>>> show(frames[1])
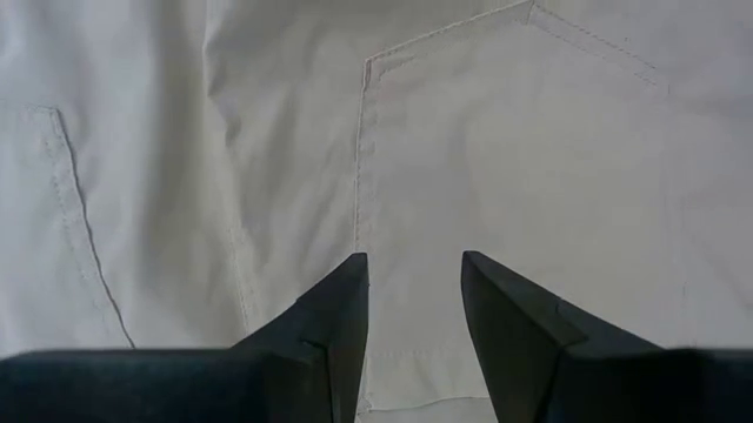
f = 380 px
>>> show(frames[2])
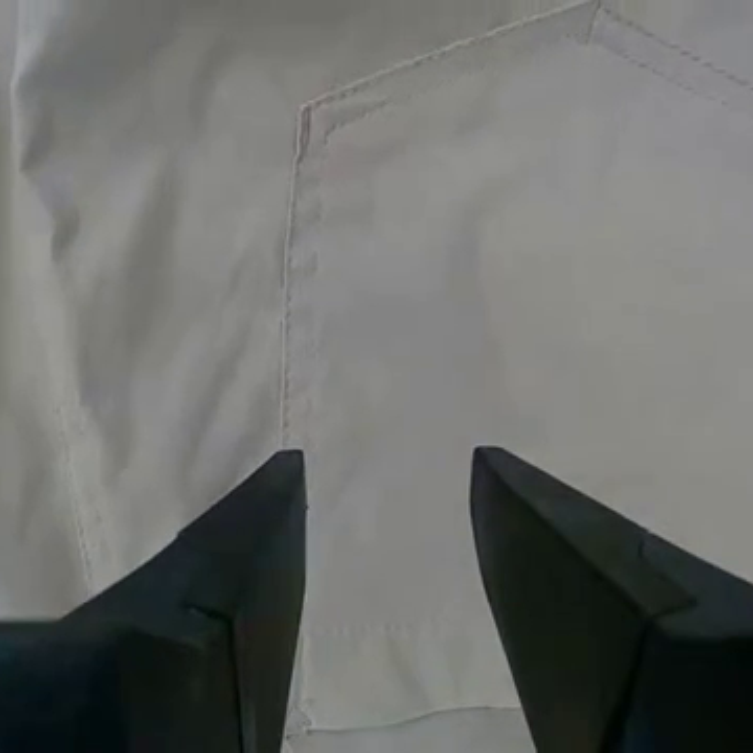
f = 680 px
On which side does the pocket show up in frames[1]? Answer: right
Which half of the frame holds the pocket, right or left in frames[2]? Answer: right
